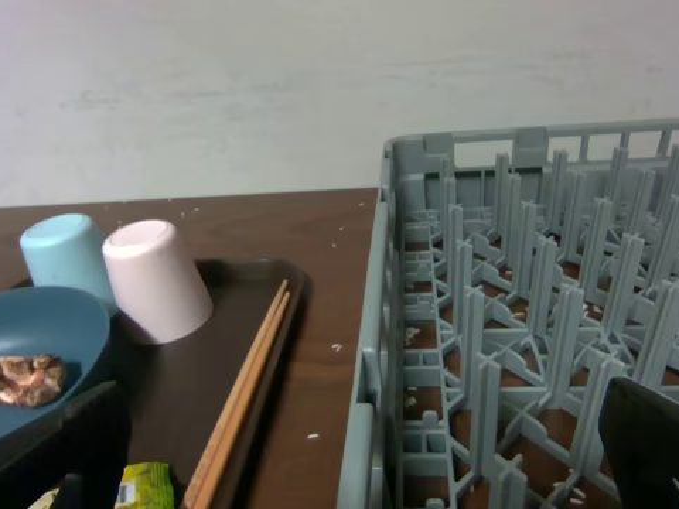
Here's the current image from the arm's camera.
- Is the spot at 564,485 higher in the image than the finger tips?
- no
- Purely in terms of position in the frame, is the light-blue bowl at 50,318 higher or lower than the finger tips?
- higher
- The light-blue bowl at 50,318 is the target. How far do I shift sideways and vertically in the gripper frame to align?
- 0.258 m to the left, 0.130 m down
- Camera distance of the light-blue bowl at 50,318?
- 0.367 m
